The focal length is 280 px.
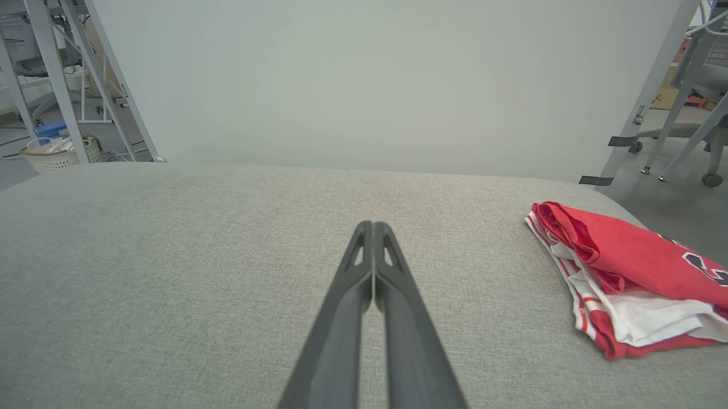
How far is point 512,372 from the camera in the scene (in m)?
0.207

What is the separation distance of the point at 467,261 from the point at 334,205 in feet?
0.610

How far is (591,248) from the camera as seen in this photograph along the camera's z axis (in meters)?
0.240

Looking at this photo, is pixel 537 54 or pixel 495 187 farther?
pixel 537 54

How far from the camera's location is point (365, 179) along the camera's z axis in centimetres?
46.9

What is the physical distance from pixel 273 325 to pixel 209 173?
35.2cm

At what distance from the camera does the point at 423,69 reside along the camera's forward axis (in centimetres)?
56.9

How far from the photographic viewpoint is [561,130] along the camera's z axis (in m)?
0.575

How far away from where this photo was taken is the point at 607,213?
394mm

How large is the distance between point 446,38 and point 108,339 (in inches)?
25.62

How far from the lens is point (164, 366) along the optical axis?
0.214m

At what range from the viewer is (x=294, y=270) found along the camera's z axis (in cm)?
28.9

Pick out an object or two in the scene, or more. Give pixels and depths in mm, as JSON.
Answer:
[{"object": "garment", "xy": [625, 278], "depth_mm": 236}]

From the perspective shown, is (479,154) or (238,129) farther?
(238,129)

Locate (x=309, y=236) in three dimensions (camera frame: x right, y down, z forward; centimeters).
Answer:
(-6.2, 3.7, 33.2)

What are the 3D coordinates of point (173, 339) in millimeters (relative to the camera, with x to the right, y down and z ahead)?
(-158, 113, 231)

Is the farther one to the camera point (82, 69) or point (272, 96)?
point (82, 69)

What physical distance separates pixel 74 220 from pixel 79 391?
10.76 inches
